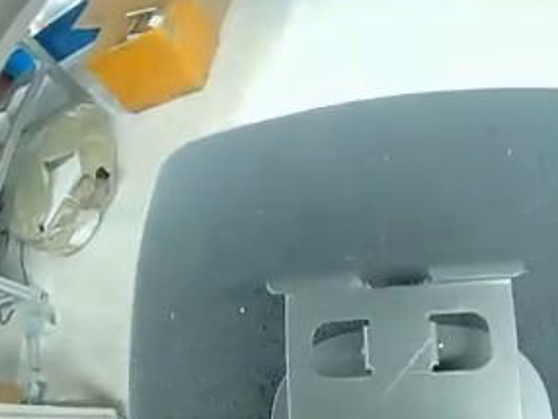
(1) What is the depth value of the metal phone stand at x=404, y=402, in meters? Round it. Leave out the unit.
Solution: 0.09
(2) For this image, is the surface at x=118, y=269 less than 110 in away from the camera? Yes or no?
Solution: Yes
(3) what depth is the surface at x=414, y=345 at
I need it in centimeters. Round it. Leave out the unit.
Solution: 9
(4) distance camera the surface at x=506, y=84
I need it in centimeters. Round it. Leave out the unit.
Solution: 102
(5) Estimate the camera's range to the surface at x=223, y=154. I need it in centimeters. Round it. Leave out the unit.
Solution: 17
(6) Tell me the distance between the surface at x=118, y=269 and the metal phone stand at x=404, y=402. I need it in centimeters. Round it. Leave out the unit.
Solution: 124
